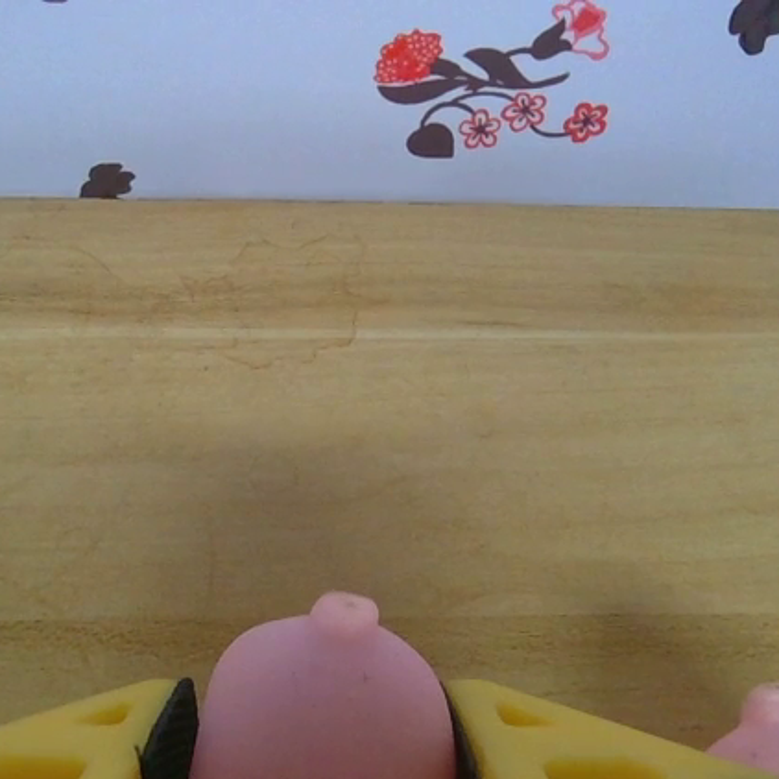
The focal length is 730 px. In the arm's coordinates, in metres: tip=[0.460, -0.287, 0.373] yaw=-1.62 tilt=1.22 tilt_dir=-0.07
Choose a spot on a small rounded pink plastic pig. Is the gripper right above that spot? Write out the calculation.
Small rounded pink plastic pig: pixel (323, 776)
Going straight down, the gripper lands at: (312, 669)
Gap right in the picture: about 0.000 m
Gap up in the picture: about -0.017 m
Picture right, in the arm's axes = (cos(yaw), sin(yaw)) = (cos(-1.62), sin(-1.62)) = (-0.049, -0.999)
Picture up, in the arm's axes = (-sin(yaw), cos(yaw)) = (0.999, -0.049)
Move = gap right * picture right + gap up * picture up = 0.000 * (-0.049, -0.999) + (-0.017) * (0.999, -0.049) = (-0.017, 0.001) m
Goal = tip + move = (0.460, -0.287) + (-0.017, 0.001) = (0.443, -0.286) m
Length of the move = sqrt((-0.017)^2 + 0.001^2) = 0.017 m
Lined up (within 0.02 m)? 0.017 < 0.02, so yes
